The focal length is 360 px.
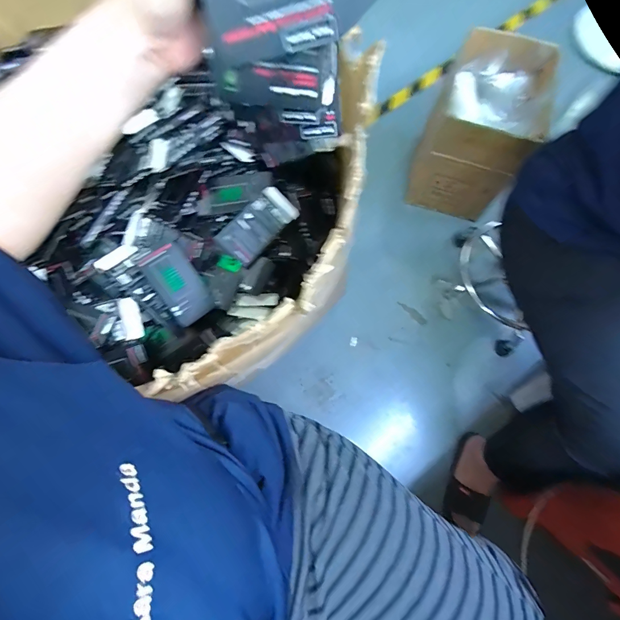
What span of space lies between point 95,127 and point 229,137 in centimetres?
47.3

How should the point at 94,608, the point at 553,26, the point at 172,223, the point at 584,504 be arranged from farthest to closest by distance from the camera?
the point at 553,26 > the point at 584,504 > the point at 172,223 > the point at 94,608

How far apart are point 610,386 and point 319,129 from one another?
1.802ft

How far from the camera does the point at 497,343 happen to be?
3.246 feet

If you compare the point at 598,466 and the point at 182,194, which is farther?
the point at 182,194

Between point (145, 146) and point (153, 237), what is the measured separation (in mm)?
170

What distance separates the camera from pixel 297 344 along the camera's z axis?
1017 millimetres

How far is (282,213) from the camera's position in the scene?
27.51 inches

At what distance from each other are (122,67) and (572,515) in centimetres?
102.3

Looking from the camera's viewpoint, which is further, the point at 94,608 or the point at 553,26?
the point at 553,26

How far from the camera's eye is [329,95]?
0.278 meters

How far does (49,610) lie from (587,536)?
0.940 metres

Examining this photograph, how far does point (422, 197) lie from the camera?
1091 millimetres

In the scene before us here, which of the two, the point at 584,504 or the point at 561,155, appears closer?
the point at 561,155

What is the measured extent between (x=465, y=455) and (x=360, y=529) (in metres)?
0.577

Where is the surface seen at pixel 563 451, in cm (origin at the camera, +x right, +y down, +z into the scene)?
(40.5, 22.6, 57.8)

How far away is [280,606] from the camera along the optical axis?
0.302m

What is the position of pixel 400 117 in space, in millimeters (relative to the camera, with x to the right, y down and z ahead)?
(301, -643, 1209)

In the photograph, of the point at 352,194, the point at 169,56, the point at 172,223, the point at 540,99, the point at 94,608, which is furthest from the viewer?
the point at 540,99

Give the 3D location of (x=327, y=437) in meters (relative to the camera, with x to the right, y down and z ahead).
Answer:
(0.023, 0.167, 0.472)

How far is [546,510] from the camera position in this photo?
0.791m

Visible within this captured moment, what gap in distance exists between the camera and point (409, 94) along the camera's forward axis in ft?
4.025

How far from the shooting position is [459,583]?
39.6 cm
